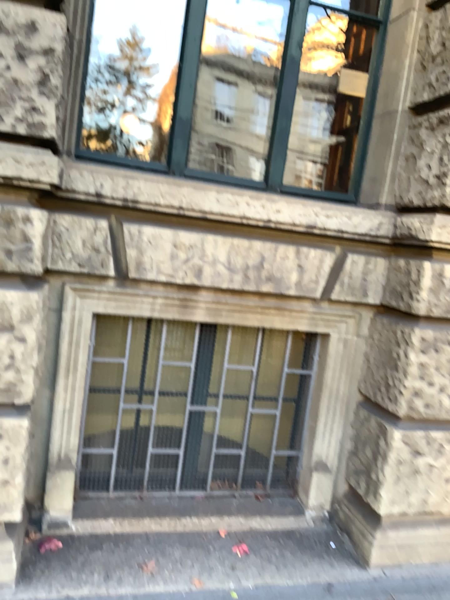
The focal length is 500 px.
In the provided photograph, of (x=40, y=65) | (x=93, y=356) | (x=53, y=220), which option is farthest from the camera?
(x=93, y=356)

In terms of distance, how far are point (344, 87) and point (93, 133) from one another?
9.55ft

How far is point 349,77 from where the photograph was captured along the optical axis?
4.52 meters

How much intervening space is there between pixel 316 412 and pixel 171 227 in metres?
1.31

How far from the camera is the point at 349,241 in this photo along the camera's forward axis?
260 cm

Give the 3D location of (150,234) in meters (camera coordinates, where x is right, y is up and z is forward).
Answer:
(-0.34, 0.27, 2.31)

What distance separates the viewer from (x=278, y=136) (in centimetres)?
273

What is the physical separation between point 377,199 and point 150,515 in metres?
2.04

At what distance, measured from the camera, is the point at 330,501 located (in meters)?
2.86

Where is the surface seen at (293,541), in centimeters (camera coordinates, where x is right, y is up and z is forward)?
(36, -130, 263)

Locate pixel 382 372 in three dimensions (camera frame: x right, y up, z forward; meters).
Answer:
(0.82, -0.41, 2.61)

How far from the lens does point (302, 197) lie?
2510 mm

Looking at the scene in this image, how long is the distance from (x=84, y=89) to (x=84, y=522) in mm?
2076

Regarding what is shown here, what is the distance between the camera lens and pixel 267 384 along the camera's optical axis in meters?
2.82

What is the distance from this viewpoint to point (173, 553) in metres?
2.40

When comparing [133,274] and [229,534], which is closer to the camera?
[133,274]

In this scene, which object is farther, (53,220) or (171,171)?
(171,171)

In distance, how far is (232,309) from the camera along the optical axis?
253 centimetres

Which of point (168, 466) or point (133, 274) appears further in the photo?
point (168, 466)

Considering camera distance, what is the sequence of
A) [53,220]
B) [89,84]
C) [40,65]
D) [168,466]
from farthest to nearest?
[168,466] > [89,84] > [53,220] > [40,65]

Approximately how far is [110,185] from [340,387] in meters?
1.59

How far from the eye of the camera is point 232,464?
283 cm

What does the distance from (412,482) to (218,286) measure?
1.38 metres
